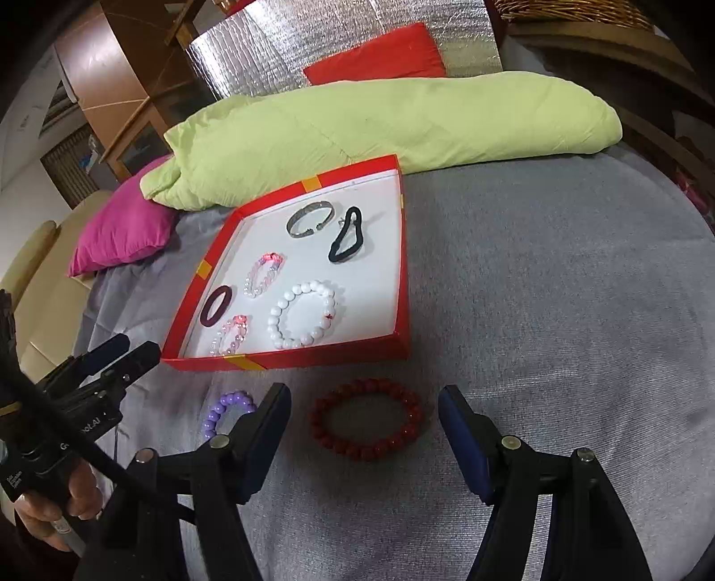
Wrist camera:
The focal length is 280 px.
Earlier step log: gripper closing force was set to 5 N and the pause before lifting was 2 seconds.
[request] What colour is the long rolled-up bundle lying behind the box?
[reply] Light yellow-green.
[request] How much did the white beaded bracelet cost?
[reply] Can't tell from the photo.
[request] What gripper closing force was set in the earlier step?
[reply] The gripper closing force was set to 5 N.
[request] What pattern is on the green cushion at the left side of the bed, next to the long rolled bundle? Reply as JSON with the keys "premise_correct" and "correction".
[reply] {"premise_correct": false, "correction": "The cushion at the left next to the rolled bundle is pink, not green."}
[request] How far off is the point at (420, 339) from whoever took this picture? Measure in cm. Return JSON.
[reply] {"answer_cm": 18.2}
